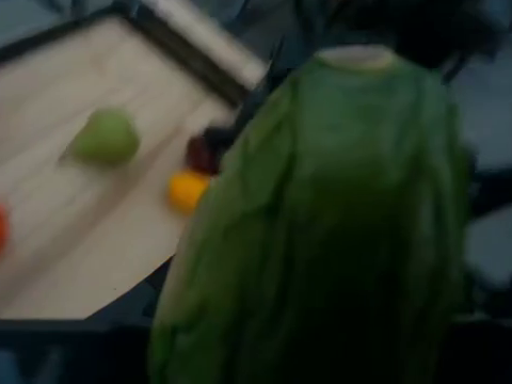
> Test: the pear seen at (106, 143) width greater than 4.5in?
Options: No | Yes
No
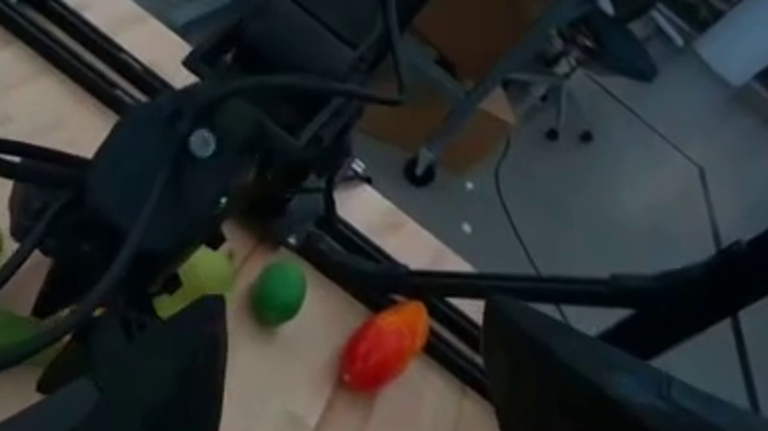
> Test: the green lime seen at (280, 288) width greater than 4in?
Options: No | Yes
No
